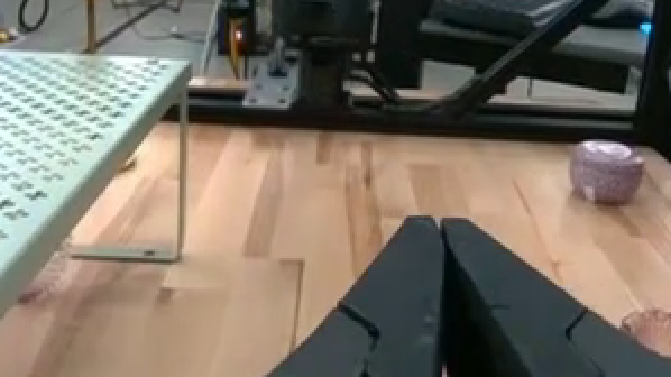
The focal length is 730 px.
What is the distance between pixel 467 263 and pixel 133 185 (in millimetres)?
404

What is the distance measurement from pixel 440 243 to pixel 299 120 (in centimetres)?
50.2

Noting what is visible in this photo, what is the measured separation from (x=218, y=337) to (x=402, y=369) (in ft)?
0.962

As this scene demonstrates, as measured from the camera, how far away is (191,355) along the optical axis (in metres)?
0.335

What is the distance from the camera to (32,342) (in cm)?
34.0

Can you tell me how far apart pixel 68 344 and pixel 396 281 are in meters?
0.293

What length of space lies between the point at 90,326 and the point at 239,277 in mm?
75

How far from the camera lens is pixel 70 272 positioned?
1.266 feet

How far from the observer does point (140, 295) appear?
0.372m

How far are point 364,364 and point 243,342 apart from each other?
0.287 meters

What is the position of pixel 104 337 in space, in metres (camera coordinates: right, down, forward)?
(-0.105, 0.067, 0.344)

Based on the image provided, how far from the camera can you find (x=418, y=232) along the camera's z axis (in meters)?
0.101

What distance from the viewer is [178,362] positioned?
0.332 m

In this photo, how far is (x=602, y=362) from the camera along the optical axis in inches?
2.54

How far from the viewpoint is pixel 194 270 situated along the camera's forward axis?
15.32 inches

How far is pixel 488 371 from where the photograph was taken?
0.078 m

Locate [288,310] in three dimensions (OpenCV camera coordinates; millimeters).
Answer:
(-22, 59, 362)

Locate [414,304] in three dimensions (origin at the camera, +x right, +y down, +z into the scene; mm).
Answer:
(8, 12, 78)
